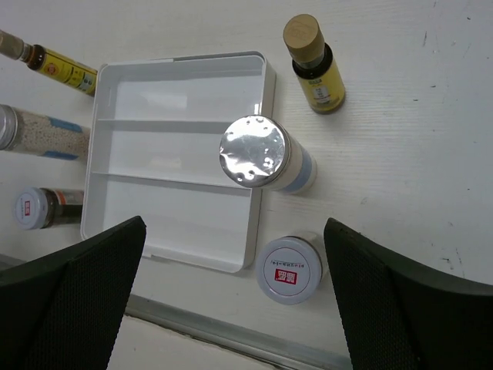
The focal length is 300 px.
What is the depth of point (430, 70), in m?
0.328
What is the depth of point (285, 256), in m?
0.281
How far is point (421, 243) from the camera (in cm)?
32.3
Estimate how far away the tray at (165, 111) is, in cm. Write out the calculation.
True size: about 27.8 cm
Opposite edges: (165, 257), (189, 57)
Size in pixels = sqrt((189 - 165)^2 + (257 - 57)^2) = 201 px
Distance = focal length * true size / size in pixels = 300 * 27.8 / 201 = 41.5 cm
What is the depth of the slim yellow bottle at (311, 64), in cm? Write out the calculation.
True size: about 3.6 cm
Opposite edges: (294, 70), (333, 57)
Size in pixels = sqrt((333 - 294)^2 + (70 - 57)^2) = 41 px
Distance = focal length * true size / size in pixels = 300 * 3.6 / 41 = 26.3 cm
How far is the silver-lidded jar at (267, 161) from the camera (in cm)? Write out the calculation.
True size: about 5.4 cm
Opposite edges: (264, 188), (273, 121)
Size in pixels = sqrt((273 - 264)^2 + (188 - 121)^2) = 68 px
Distance = focal length * true size / size in pixels = 300 * 5.4 / 68 = 23.8 cm
